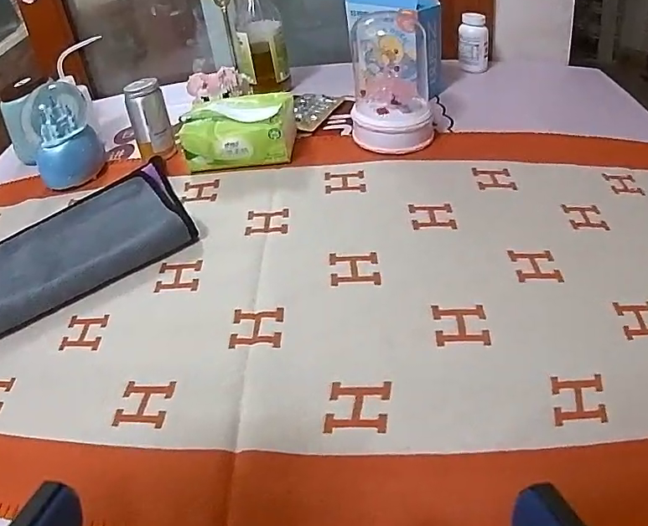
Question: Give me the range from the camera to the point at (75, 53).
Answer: approx. 89.7 centimetres

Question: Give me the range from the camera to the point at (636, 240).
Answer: approx. 48.8 centimetres

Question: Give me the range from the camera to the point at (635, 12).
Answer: approx. 282.1 centimetres

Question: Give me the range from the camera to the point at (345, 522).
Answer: approx. 30.8 centimetres

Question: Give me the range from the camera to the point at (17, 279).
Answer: approx. 51.8 centimetres

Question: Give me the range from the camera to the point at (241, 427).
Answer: approx. 36.9 centimetres

